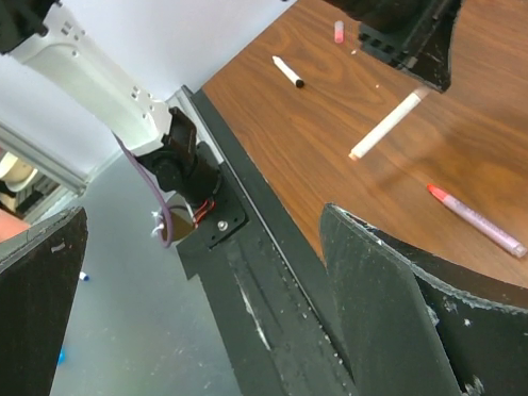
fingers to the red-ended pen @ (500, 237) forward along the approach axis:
10 centimeters
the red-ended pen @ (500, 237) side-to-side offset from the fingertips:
26 centimeters right
